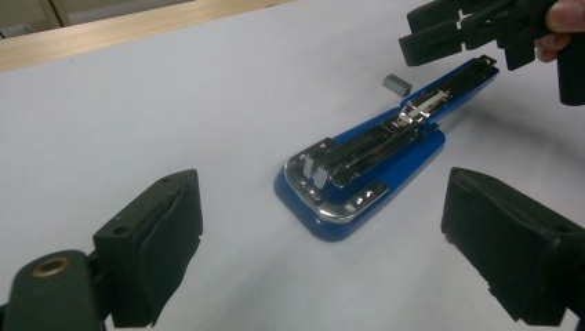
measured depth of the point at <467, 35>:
22 cm.
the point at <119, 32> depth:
33 cm.
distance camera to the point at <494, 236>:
7 cm.
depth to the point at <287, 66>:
28 cm.
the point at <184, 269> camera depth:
8 cm.
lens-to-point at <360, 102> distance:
26 cm.
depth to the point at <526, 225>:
7 cm.
